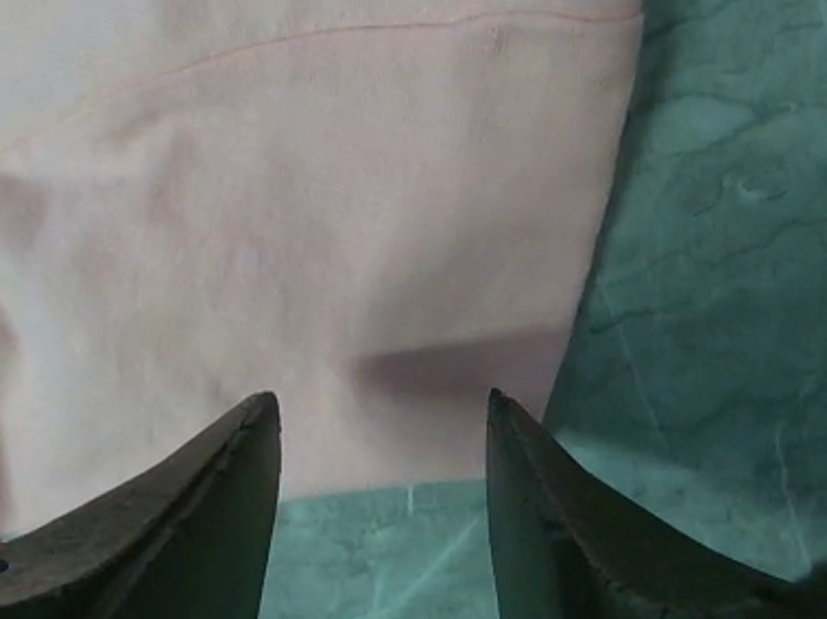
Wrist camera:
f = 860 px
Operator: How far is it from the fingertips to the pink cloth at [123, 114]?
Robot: Around 0.079 meters
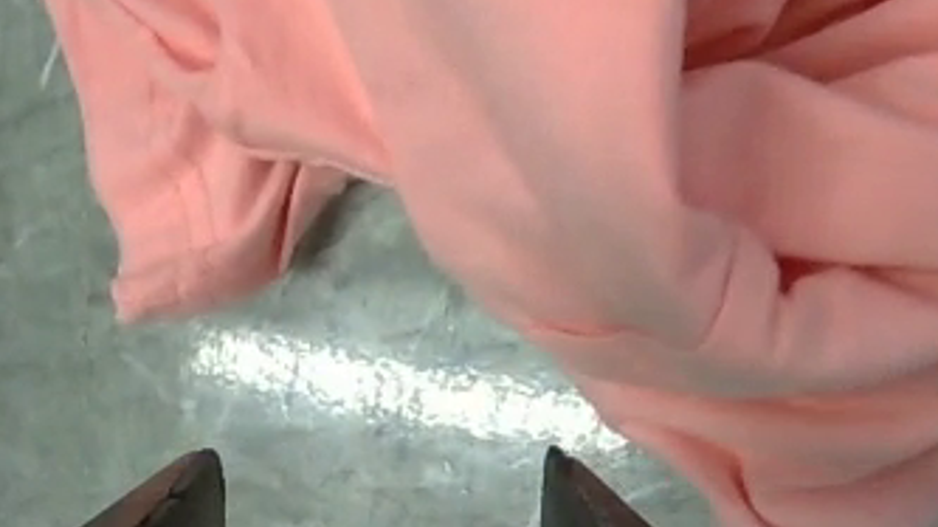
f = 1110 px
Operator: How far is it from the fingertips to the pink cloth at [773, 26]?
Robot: Around 0.105 meters
